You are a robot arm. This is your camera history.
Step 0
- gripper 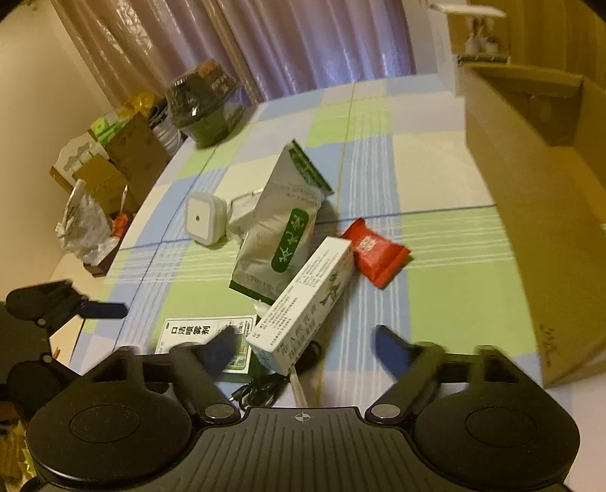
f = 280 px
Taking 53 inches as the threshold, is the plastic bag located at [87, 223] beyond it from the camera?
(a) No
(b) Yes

(a)

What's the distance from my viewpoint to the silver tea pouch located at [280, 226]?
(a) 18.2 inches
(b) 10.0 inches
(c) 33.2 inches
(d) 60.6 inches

(b)

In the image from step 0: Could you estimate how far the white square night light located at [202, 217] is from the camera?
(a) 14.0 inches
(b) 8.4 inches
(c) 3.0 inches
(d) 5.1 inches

(a)

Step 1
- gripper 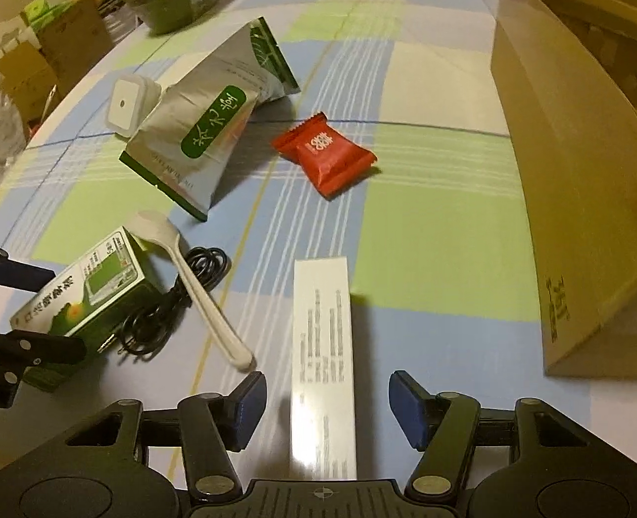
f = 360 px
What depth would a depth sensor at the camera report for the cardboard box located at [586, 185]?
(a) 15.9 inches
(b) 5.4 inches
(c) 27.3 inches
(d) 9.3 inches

(b)

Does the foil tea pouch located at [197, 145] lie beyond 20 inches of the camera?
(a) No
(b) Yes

(a)

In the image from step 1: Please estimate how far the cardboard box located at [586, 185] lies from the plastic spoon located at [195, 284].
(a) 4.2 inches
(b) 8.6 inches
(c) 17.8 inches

(b)

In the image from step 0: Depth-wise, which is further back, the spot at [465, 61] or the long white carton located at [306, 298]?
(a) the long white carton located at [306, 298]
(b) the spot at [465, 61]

(b)

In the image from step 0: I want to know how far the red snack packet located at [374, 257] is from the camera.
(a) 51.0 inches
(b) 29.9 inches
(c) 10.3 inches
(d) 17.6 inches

(c)

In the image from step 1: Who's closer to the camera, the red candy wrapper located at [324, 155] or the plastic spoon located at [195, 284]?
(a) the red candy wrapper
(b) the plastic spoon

(b)

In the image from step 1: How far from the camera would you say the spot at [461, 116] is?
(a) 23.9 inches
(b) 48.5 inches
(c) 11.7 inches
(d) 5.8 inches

(c)

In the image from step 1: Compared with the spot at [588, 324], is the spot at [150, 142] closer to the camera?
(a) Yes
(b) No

(b)

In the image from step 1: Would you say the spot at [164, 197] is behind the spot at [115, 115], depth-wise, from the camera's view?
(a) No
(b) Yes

(a)

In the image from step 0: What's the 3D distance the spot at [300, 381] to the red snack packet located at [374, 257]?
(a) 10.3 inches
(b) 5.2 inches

(b)

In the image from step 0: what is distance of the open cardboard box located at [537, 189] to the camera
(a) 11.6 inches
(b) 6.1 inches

(b)

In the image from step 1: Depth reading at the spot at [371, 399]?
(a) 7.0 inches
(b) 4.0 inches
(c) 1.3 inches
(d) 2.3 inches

(a)

